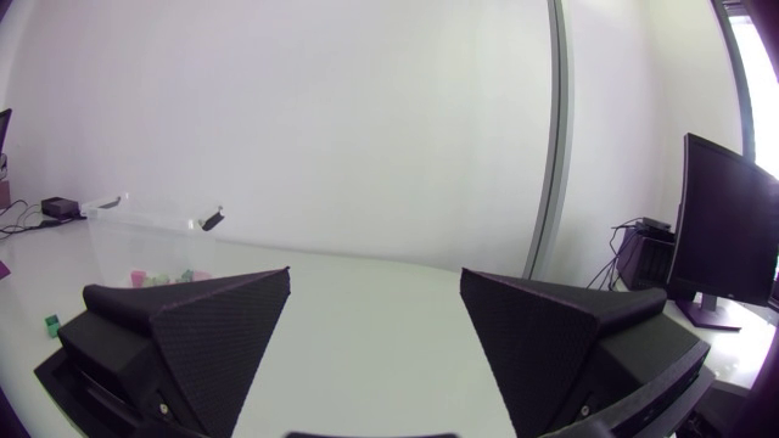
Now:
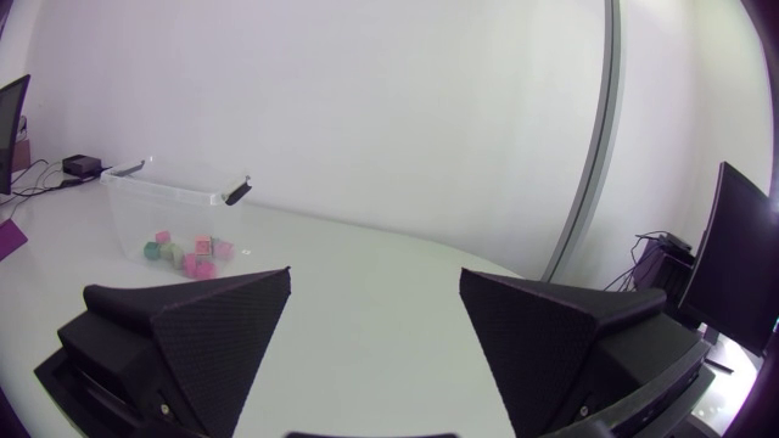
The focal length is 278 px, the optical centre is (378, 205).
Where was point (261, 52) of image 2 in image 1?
[226, 93]
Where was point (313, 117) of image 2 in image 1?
[278, 152]
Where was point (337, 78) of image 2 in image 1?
[299, 113]
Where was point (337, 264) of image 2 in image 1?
[312, 289]
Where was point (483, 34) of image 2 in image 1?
[433, 57]
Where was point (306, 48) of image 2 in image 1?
[268, 86]
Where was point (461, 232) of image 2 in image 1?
[433, 251]
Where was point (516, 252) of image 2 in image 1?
[491, 263]
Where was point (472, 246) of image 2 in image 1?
[446, 263]
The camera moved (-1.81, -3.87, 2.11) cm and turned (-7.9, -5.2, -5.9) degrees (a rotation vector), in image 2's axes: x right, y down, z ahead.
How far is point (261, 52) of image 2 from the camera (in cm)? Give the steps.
Same point in image 1: (226, 93)
Lens distortion: too large to triangulate
Depth by eye ≈ 66.1 cm
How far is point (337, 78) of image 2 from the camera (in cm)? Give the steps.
Same point in image 1: (299, 113)
Lens distortion: too large to triangulate
Depth by eye ≈ 69.7 cm
